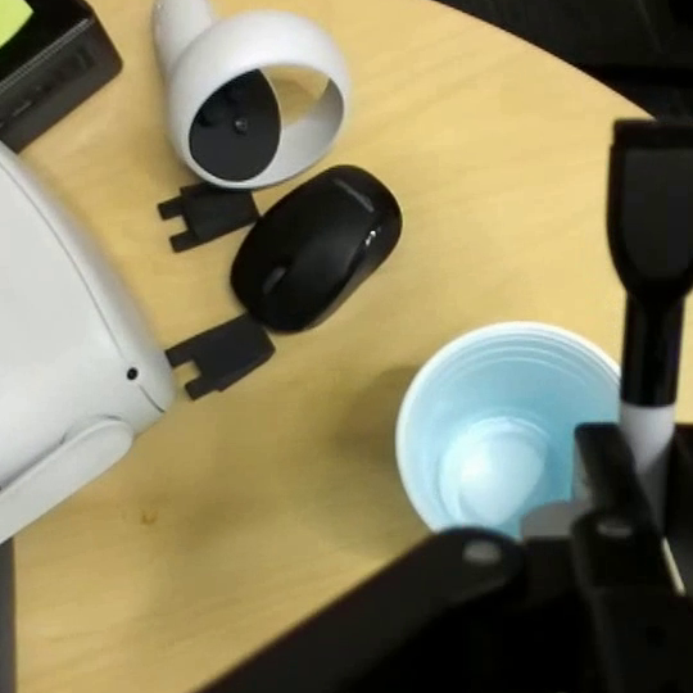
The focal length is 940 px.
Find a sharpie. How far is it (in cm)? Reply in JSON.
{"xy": [656, 329], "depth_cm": 16.3}
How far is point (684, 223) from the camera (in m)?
0.156
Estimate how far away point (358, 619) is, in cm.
10.6
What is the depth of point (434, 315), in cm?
49.3
